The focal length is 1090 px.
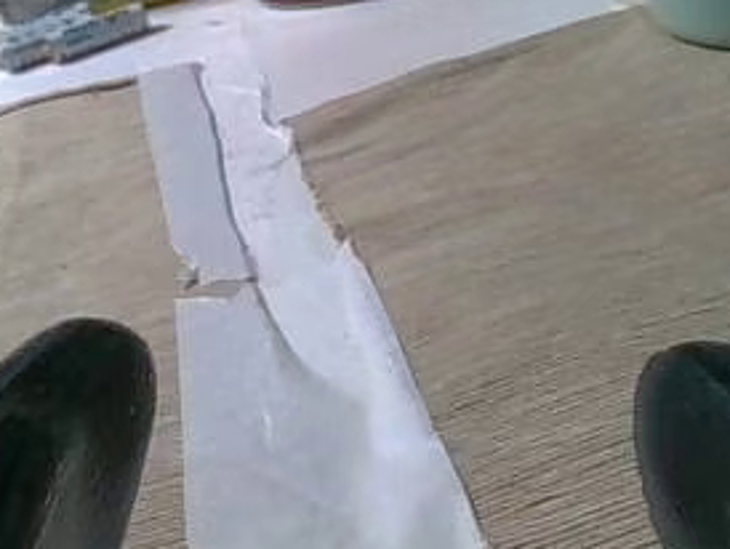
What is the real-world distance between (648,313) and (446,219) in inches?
2.48

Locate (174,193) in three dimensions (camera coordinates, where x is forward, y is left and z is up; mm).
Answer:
(296, 53, 22)

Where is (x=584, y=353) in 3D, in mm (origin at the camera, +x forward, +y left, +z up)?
(187, -38, -14)

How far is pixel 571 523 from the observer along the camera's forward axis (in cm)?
15.3

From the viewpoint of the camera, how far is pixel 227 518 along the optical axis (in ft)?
0.57

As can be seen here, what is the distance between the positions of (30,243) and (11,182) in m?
0.05

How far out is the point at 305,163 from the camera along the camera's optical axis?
0.29 metres

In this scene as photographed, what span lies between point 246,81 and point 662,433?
288 mm

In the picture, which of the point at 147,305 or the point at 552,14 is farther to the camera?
the point at 552,14

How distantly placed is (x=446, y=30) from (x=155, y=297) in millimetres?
161

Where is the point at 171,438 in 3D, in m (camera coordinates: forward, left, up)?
(0.196, 0.036, -0.030)

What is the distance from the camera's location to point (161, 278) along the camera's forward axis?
0.832 feet

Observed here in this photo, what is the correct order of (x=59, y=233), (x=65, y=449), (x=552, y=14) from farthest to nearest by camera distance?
(x=552, y=14)
(x=59, y=233)
(x=65, y=449)

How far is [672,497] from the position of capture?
0.328 ft

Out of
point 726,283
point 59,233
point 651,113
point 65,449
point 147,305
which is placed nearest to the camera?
point 65,449

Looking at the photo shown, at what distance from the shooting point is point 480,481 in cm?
16.6

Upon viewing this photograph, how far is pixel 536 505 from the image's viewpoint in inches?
6.23

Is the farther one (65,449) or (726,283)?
(726,283)

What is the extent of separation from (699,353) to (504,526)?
67mm

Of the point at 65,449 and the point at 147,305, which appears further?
the point at 147,305

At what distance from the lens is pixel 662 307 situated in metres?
0.19

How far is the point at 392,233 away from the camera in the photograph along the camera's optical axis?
0.802 feet

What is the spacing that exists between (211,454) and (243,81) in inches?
8.14
